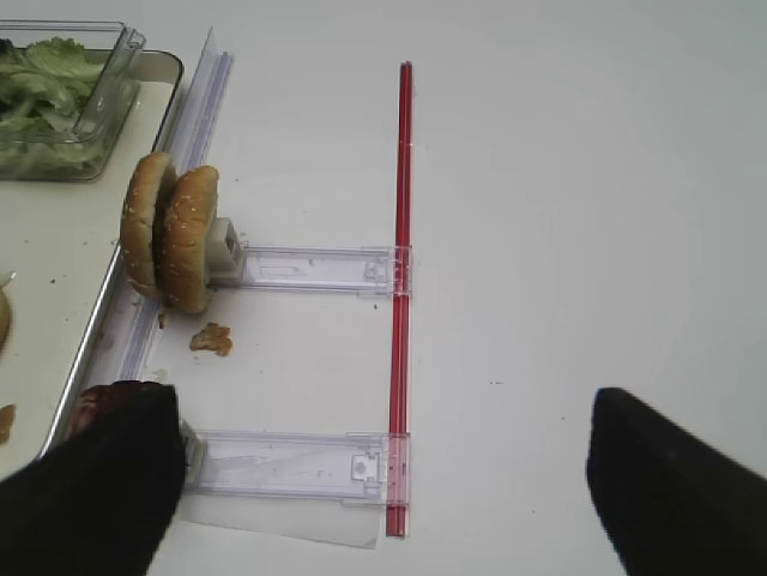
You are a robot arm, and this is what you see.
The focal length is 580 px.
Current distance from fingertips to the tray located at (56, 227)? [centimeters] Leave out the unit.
38.7
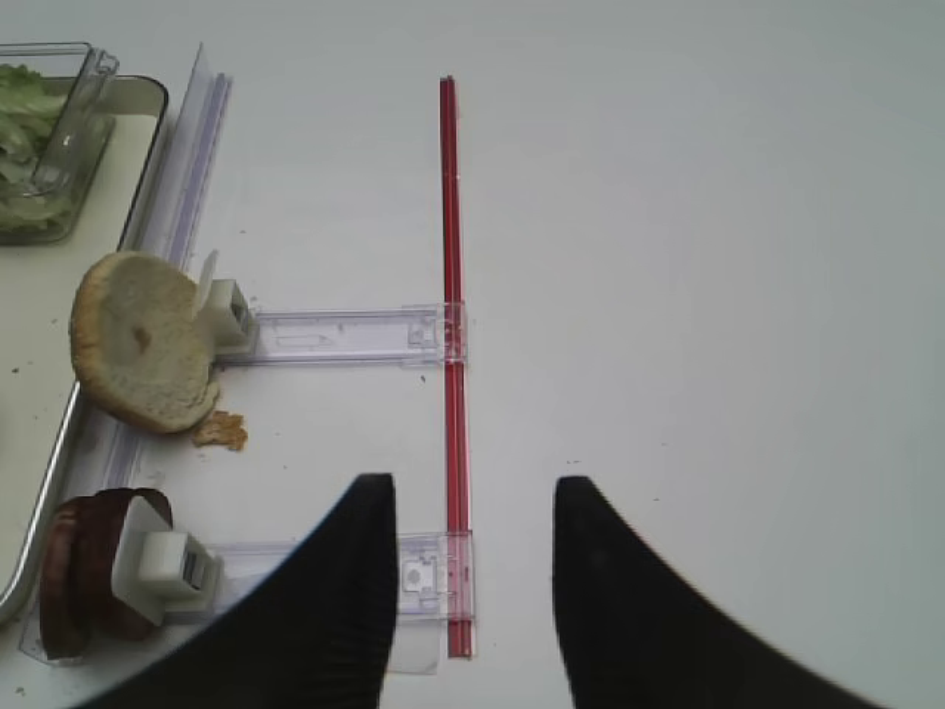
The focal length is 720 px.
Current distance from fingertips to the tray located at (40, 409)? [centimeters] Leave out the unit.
33.9
